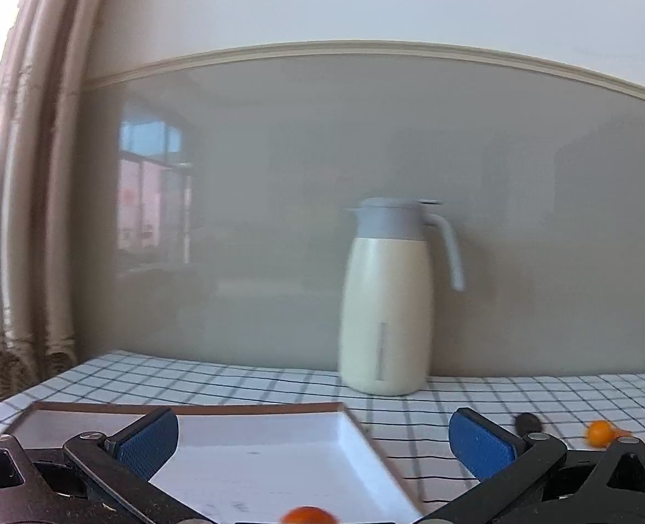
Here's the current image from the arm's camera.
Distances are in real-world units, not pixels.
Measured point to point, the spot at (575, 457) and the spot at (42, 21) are 953mm apart.
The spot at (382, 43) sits 648mm from the camera.
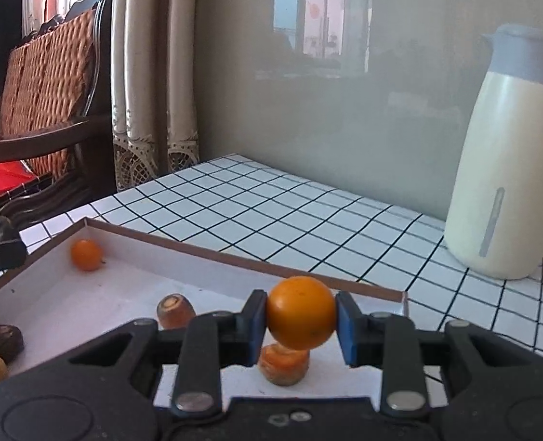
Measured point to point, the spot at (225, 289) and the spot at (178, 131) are 463mm apart.
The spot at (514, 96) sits 273mm from the camera.
